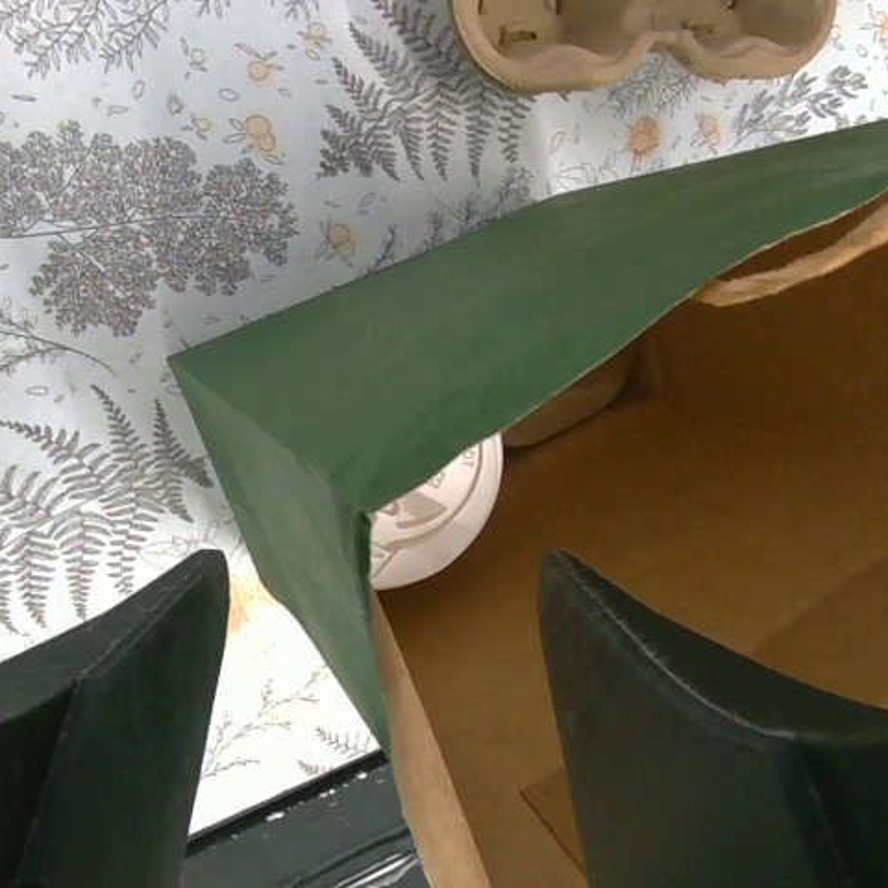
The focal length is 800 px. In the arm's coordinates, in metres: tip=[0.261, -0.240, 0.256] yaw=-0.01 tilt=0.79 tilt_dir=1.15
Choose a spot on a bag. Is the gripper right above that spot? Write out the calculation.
Bag: pixel (870, 472)
Going straight down, the gripper lands at: (197, 411)
Offset right in the image ≈ 0.198 m
Offset up in the image ≈ -0.008 m
Image right, in the arm's axes = (cos(yaw), sin(yaw)) = (cos(-0.01), sin(-0.01)) = (1.000, -0.010)
Image up, in the arm's axes = (-sin(yaw), cos(yaw)) = (0.010, 1.000)
Move = offset right × image right + offset up × image up = 0.198 × (1.000, -0.010) + (-0.008) × (0.010, 1.000) = (0.198, -0.010) m
Goal = tip + move = (0.261, -0.240) + (0.198, -0.010) = (0.459, -0.250) m
Distance to move = √(0.198² + (-0.010)²) = 0.198 m
Lined up (within 0.02 m)? 0.198 ≥ 0.02, so no
